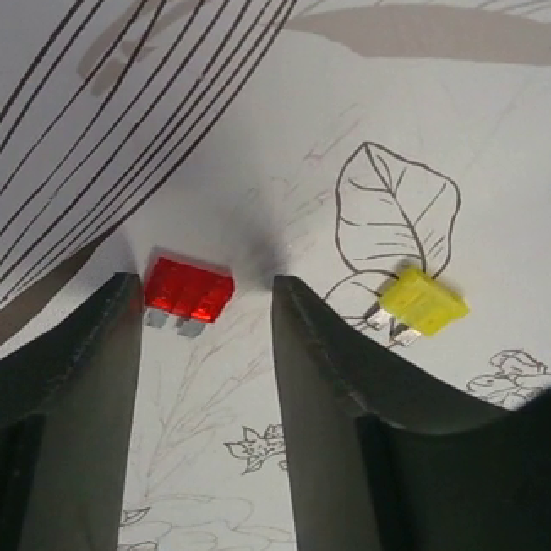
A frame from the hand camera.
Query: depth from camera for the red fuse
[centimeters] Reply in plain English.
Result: 15.2 cm.
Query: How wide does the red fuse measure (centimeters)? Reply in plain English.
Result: 1.8 cm
